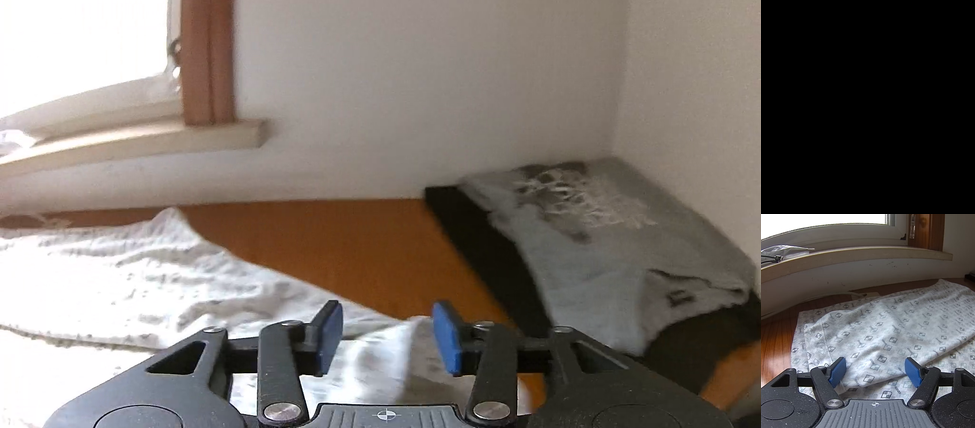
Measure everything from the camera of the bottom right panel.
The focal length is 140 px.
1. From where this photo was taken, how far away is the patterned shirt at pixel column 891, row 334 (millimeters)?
204 mm
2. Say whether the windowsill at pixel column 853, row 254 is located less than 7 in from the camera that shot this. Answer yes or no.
no
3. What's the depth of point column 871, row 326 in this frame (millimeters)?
222 mm
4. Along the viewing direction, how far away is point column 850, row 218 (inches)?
14.5 in
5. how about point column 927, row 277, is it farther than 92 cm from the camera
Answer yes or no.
no
